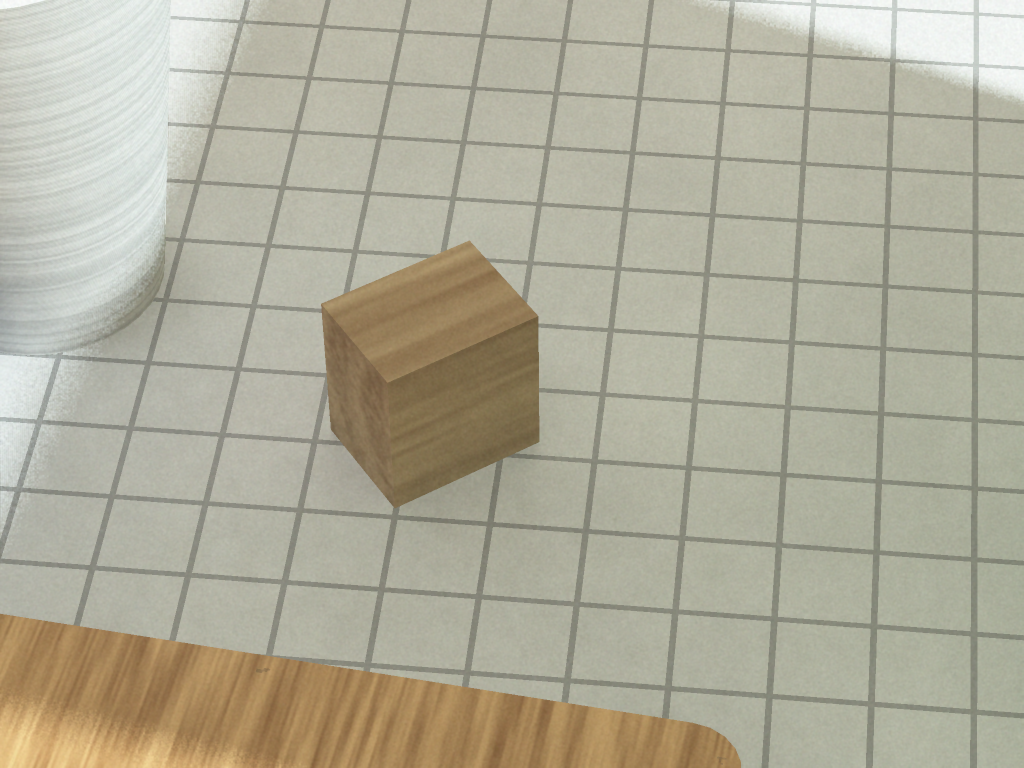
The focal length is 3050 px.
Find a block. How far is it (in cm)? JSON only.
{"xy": [432, 372], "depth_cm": 58.8}
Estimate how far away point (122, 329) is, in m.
0.65
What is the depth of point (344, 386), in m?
0.61
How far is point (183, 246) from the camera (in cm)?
66.3
